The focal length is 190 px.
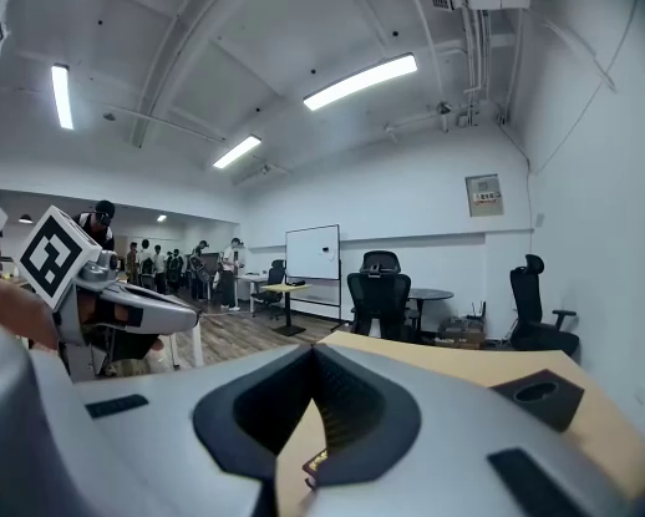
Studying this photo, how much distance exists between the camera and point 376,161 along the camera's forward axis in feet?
9.199

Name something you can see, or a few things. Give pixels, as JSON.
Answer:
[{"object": "box", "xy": [542, 399]}, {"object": "book", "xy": [310, 467]}]

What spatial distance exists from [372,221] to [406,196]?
631 millimetres

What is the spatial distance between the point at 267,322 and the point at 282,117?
3.471 meters

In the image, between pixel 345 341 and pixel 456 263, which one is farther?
pixel 456 263

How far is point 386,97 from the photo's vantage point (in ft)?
6.431

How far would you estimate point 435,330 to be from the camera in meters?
2.360

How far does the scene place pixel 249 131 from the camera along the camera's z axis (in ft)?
8.745

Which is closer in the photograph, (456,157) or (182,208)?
(456,157)

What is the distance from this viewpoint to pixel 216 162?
2.753 meters

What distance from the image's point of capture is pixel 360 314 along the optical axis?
1.564 m

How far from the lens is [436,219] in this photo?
2.345 meters

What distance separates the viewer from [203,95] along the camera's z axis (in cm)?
188.4

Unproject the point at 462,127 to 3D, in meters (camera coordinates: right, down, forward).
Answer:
(2.053, -1.875, 2.023)

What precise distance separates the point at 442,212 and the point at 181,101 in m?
4.166

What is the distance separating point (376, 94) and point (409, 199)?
1.529 meters

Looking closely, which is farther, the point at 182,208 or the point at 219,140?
the point at 182,208

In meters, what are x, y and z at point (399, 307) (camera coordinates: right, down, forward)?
(0.594, 0.376, 1.382)
